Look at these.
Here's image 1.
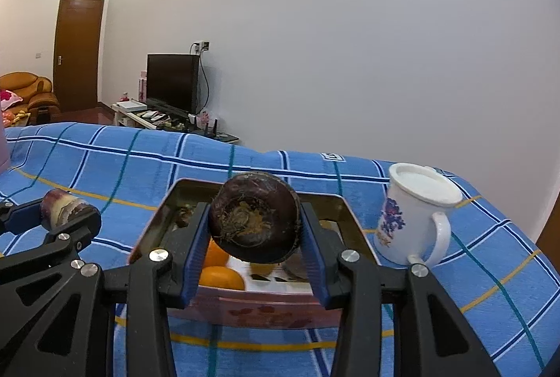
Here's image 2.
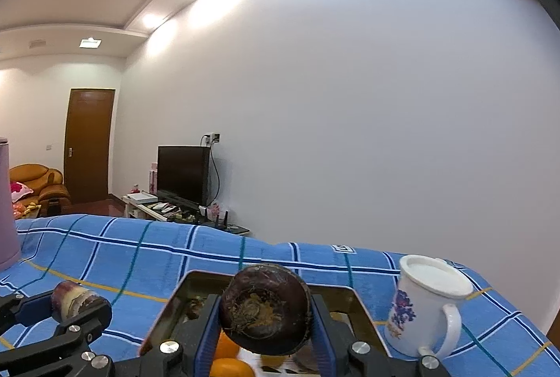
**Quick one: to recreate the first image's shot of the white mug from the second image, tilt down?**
yes

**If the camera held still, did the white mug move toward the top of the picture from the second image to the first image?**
yes

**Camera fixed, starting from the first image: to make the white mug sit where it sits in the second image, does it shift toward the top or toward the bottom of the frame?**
toward the bottom

